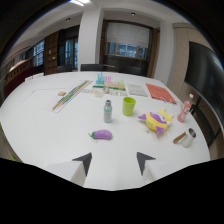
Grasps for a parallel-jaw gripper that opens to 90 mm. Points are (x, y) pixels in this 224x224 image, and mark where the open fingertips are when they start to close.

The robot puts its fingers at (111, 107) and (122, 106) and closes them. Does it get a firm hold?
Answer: No

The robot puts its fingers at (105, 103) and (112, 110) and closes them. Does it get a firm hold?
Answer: Yes

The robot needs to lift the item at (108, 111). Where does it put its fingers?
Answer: [[102, 107], [113, 106]]

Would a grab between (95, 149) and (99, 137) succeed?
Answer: No

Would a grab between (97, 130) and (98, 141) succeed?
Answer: Yes

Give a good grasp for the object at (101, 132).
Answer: [[105, 143], [109, 129]]

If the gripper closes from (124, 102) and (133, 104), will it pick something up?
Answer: No

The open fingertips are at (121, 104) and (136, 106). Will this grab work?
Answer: Yes

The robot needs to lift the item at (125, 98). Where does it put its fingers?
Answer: [[120, 102], [136, 106]]

